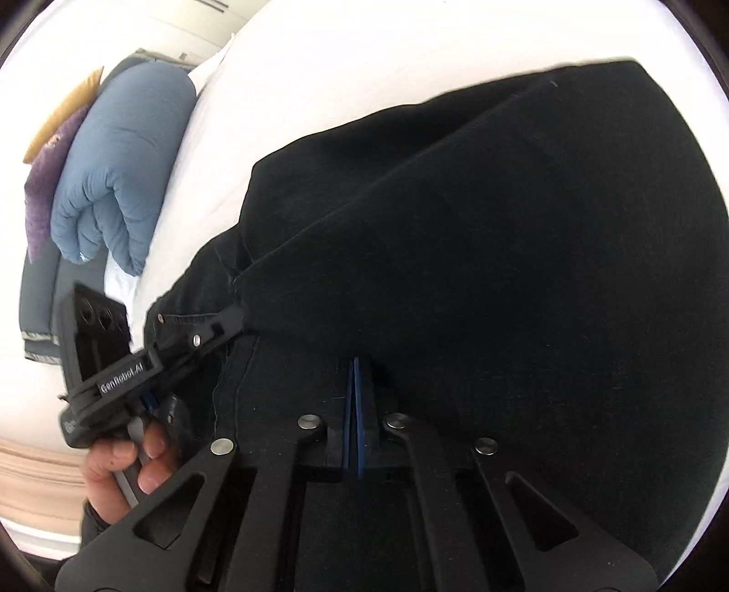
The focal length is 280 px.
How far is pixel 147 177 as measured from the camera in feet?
1.954

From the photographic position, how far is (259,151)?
395 mm

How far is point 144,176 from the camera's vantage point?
1.900 ft

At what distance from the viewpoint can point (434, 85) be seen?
0.690ft

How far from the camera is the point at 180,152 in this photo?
0.742m

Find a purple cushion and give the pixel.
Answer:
(41,181)

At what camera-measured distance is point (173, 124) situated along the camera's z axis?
0.667 meters

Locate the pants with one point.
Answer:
(501, 227)

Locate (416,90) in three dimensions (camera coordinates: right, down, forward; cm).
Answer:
(5.9, -22.1, 22.3)

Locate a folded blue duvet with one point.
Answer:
[122, 154]

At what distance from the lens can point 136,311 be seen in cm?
90.3

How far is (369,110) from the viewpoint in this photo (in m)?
0.258
